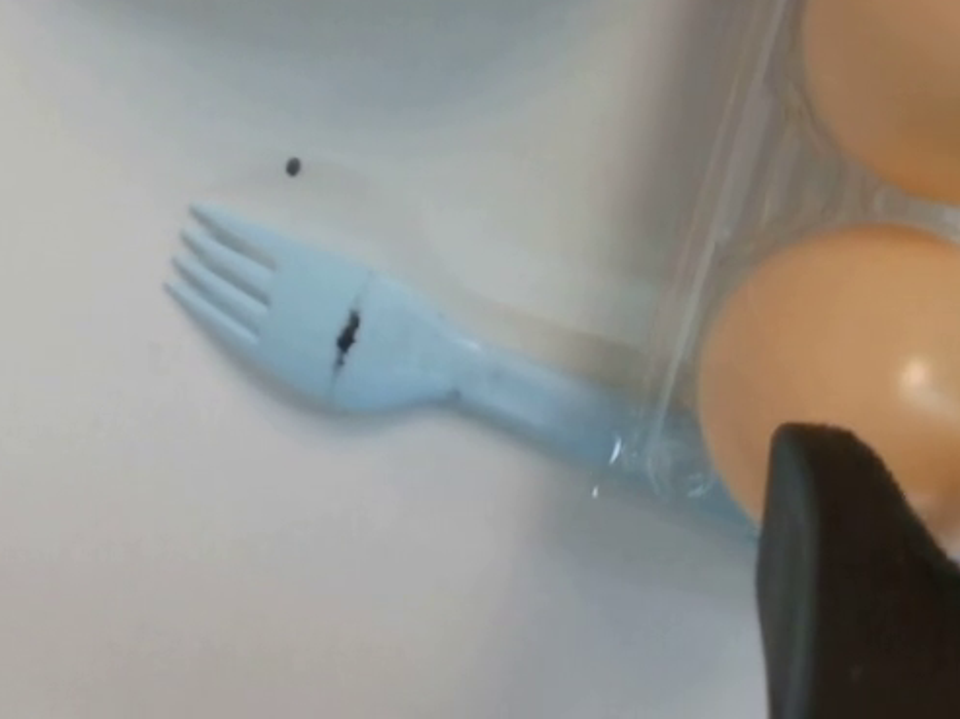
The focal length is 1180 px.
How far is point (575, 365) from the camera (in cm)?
20.7
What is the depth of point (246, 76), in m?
0.215
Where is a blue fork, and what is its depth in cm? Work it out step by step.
Position in the image: (347, 338)
Edge pixels: (181, 255), (606, 467)
Apparent size = √((606 - 181)² + (467 - 255)²) = 475 px
Physical size ≈ 8.8 cm
Depth = focal length × physical size / apparent size = 1180 × 8.8 / 475 = 21.9 cm
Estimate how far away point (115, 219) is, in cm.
22.6
